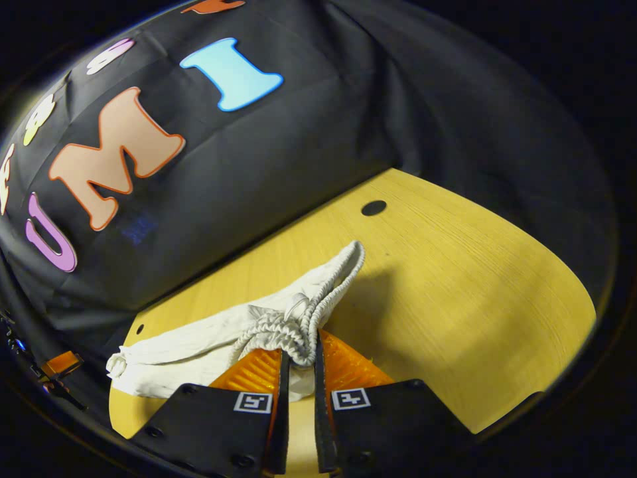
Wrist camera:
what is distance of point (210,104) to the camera about 317 millimeters
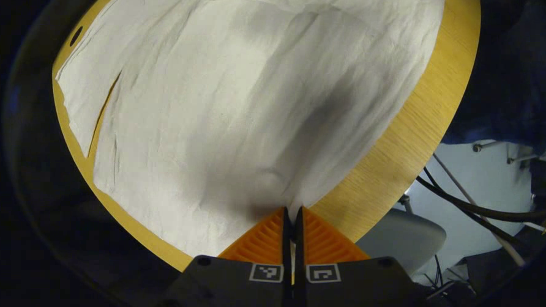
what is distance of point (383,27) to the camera about 98 millimeters
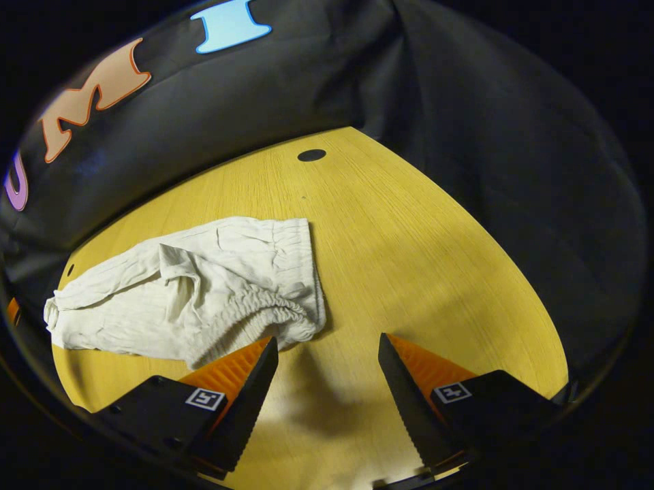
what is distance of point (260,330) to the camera about 147 millimeters
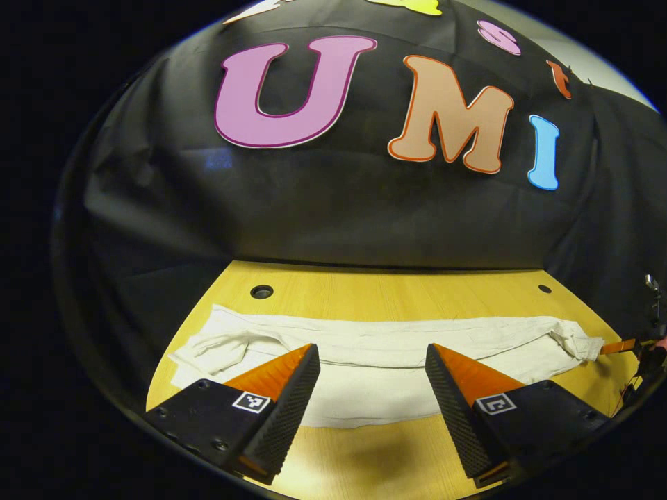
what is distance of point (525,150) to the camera about 370 millimeters
